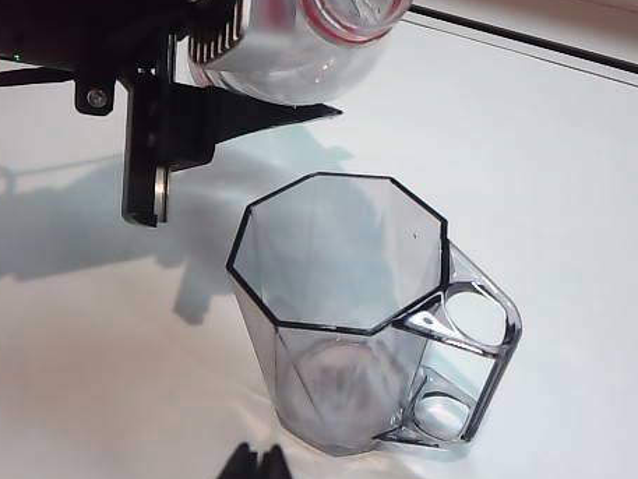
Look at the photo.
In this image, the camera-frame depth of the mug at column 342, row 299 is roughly 29.4 centimeters.
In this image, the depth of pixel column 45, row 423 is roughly 29.4 centimeters.
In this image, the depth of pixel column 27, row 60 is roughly 23.1 centimeters.
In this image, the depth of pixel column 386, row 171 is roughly 40.4 centimeters.
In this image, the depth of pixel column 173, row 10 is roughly 20.0 centimeters.
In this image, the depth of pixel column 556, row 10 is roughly 53.2 centimeters.
